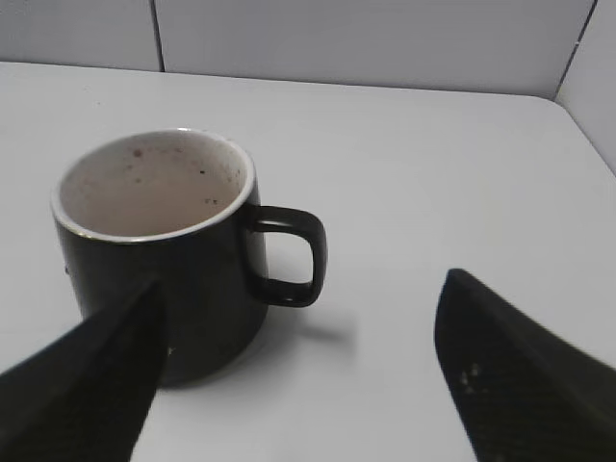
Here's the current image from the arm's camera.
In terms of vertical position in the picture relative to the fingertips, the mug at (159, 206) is further up.
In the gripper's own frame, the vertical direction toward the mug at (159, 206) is down.
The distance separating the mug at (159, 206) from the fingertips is 5.8 inches.
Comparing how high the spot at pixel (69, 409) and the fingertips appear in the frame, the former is lower.
